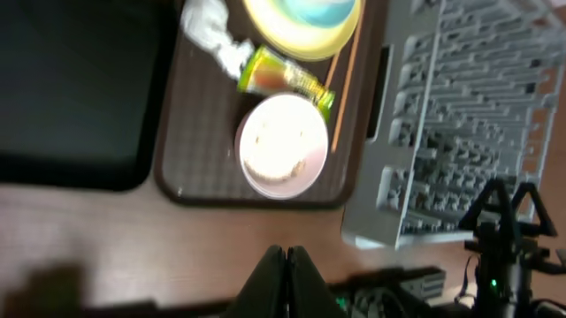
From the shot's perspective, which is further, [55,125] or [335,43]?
[335,43]

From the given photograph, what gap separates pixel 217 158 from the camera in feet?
1.114

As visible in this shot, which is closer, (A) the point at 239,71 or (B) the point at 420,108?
(A) the point at 239,71

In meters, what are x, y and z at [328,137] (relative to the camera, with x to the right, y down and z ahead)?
(0.064, -0.033, 0.425)

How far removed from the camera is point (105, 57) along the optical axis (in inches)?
10.57

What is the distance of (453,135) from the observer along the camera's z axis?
574 mm

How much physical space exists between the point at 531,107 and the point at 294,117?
2.077 feet

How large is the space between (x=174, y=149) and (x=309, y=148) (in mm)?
167

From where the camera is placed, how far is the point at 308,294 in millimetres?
62

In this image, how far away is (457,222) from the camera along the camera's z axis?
1.944 feet

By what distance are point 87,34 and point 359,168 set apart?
375mm

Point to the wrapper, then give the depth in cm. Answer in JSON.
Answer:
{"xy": [287, 78], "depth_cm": 36.7}

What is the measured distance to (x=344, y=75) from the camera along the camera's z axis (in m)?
0.425

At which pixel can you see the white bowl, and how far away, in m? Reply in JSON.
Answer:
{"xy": [281, 146], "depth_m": 0.373}

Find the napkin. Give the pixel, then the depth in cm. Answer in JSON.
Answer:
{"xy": [213, 27], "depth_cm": 29.6}

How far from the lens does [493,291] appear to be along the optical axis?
37.0 centimetres

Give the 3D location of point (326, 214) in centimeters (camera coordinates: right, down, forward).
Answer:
(6.4, 8.5, 44.5)

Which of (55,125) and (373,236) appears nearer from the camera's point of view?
(55,125)

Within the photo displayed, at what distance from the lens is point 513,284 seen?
1.176 ft

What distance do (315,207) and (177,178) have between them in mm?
202
